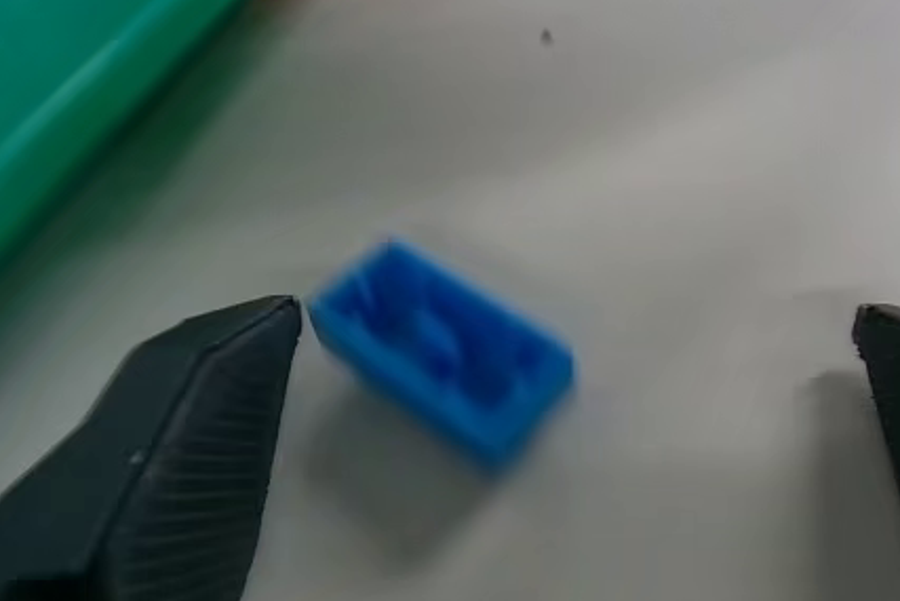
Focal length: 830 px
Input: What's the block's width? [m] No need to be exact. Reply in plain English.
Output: A gripper closing on the block needs an opening of about 0.02 meters.
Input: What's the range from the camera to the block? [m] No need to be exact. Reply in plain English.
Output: The block is at a depth of 0.10 meters.
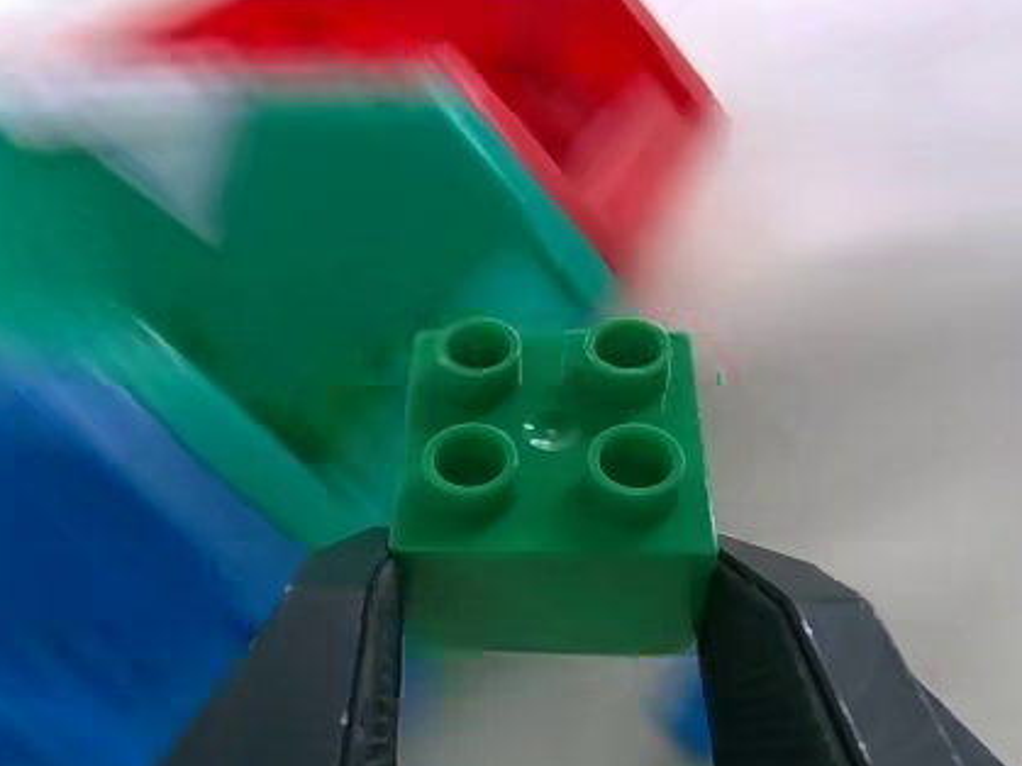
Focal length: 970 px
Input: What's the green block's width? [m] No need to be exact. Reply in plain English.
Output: A gripper closing on the green block needs an opening of about 0.03 meters.
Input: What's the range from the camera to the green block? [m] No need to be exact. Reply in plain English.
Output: The green block is at a depth of 0.10 meters.
